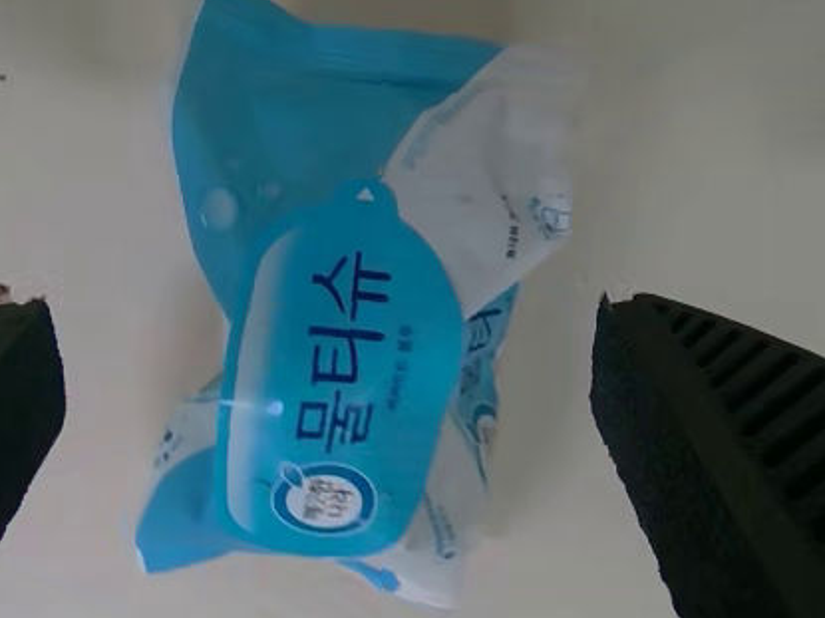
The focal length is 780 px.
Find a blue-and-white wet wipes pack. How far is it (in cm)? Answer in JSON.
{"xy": [374, 179], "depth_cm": 14.9}
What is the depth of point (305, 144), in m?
0.154
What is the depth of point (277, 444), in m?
0.141
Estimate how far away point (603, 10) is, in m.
0.191
